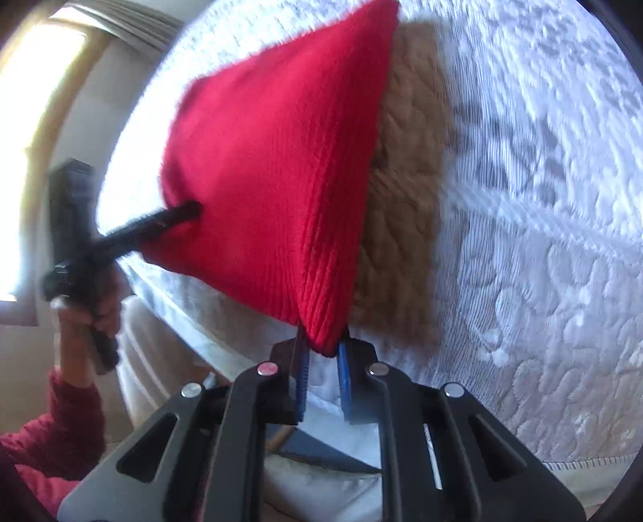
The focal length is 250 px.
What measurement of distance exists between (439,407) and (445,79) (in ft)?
0.676

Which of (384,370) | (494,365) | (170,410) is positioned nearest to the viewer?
(170,410)

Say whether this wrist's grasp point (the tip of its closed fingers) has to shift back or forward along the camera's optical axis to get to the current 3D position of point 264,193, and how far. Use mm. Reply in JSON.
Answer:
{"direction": "forward", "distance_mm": 23}

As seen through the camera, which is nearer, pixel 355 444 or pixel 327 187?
pixel 327 187

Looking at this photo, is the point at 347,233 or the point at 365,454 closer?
the point at 347,233

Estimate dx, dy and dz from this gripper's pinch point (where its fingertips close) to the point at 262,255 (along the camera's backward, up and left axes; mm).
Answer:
(-27, 42, 40)

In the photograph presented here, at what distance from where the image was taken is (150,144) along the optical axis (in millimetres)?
325

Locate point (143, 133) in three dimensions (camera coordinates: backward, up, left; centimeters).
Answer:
(-36.6, 27.9, 38.5)

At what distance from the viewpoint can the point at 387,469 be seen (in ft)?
0.137

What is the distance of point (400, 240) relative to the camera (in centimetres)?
13.7

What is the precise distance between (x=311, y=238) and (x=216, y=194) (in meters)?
0.108

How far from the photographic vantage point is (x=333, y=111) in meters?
0.118

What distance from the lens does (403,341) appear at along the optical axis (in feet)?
0.433

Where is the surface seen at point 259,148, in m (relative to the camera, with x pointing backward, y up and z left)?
(-0.150, 0.078, 0.043)

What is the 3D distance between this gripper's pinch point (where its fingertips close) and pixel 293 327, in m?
0.045

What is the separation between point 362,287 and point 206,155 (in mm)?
174

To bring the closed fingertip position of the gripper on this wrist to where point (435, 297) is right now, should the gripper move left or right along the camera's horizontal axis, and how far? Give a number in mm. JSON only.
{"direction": "right", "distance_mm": 61}

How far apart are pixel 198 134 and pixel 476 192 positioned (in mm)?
244

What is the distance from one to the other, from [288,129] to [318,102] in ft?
0.080

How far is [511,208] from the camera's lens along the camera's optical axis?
0.104m

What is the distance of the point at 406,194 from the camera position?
138mm

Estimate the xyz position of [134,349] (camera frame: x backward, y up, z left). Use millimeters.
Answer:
(-268, -127, 279)

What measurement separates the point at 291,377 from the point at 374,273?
8.4cm

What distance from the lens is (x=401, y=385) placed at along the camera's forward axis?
6.8cm

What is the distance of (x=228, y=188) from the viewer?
16.9 cm

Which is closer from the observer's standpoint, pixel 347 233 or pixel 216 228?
pixel 347 233

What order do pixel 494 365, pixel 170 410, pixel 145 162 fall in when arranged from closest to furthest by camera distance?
pixel 170 410, pixel 494 365, pixel 145 162
